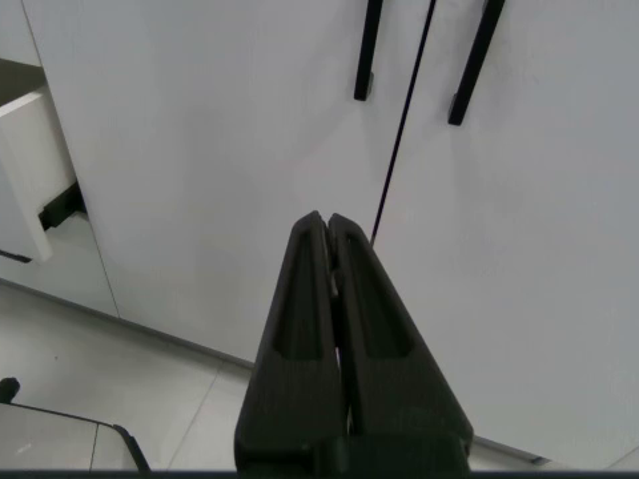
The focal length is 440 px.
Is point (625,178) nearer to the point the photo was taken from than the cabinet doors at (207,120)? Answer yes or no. Yes
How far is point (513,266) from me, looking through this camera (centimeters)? Approximately 46.3 cm
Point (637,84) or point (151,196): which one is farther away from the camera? Point (151,196)
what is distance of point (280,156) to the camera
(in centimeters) Approximately 44.9 cm
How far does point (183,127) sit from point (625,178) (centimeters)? Approximately 41.9 cm
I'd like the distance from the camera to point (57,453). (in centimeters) Approximately 47.9 cm
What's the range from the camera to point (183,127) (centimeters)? Approximately 45.8 cm
